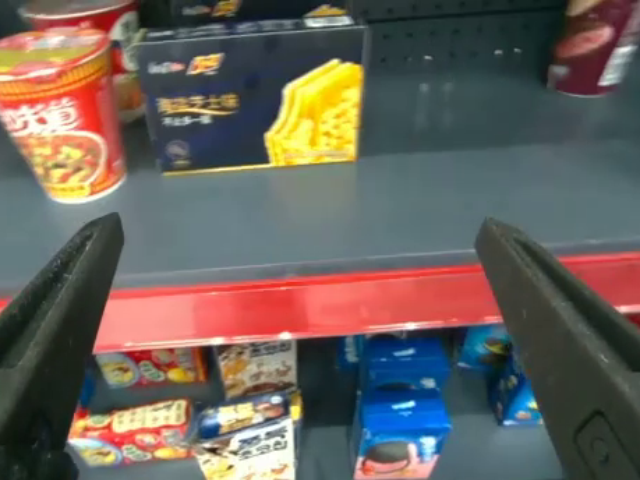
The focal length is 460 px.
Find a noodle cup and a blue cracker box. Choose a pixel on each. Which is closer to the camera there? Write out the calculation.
Noodle cup: pixel (55, 105), depth ≈ 28.9 cm
Blue cracker box: pixel (250, 91), depth ≈ 32.3 cm
Comparison: 28.9 < 32.3
Answer: noodle cup
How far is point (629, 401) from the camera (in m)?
0.071
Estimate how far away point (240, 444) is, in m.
0.486
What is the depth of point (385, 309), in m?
0.278
